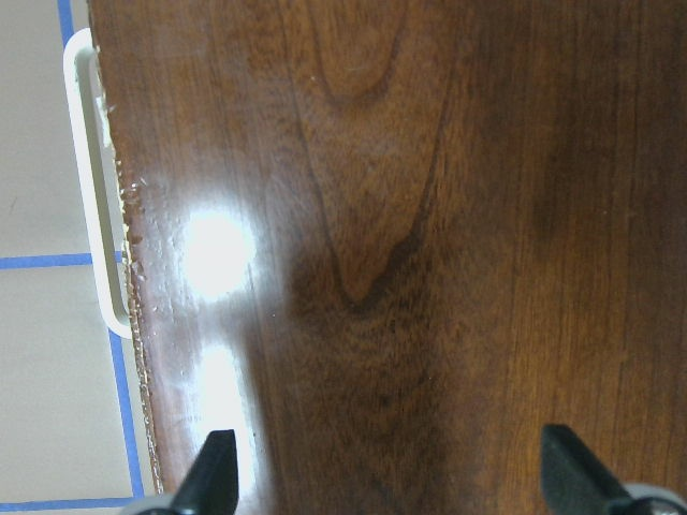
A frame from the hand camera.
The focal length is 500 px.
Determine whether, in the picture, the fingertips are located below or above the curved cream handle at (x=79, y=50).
Below
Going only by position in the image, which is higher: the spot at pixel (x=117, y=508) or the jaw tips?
The jaw tips
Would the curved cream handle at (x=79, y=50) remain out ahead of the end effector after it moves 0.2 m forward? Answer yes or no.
No
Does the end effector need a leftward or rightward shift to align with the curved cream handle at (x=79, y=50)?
Left
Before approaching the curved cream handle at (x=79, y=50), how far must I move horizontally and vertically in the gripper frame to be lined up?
0.150 m left; 0.153 m up
